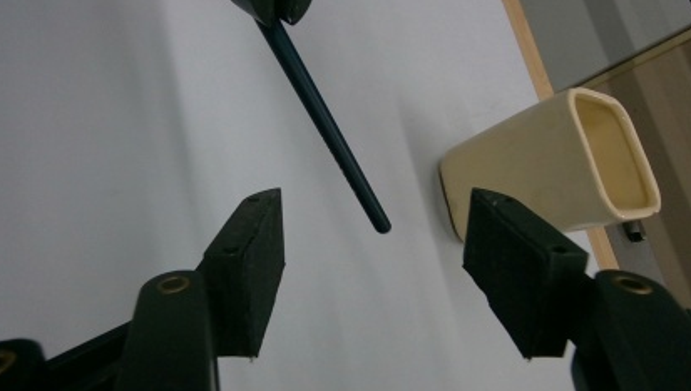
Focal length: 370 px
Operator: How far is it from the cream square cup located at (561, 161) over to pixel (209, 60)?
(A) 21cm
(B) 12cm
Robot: A
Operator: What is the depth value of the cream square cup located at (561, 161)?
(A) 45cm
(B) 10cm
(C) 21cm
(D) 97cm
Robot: C
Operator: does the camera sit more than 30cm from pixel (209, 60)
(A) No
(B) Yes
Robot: A
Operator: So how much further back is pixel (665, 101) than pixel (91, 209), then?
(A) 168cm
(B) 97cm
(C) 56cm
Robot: B
